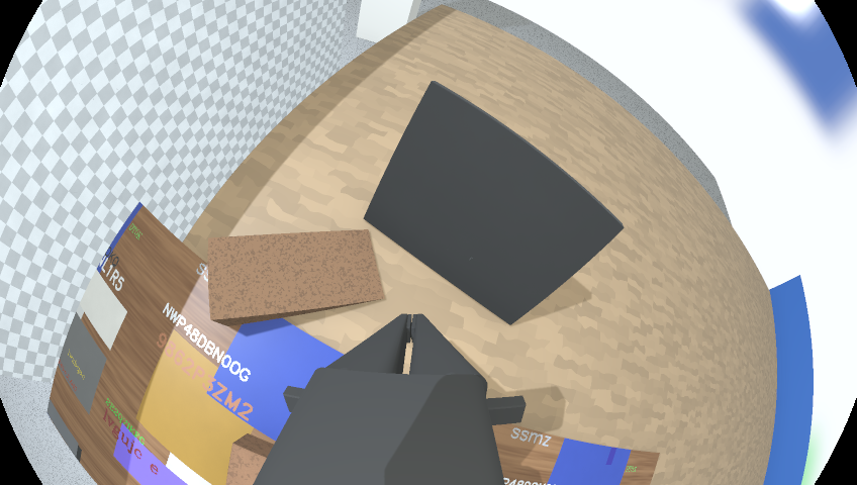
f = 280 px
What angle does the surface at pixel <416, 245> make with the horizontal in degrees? ~66°.
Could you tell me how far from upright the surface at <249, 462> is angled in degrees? ~90°.
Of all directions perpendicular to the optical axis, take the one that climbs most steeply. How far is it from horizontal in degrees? ~29°.
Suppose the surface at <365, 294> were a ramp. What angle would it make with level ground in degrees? ~13°.
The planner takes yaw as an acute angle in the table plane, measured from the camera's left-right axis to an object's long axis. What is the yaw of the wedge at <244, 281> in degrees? ~17°.
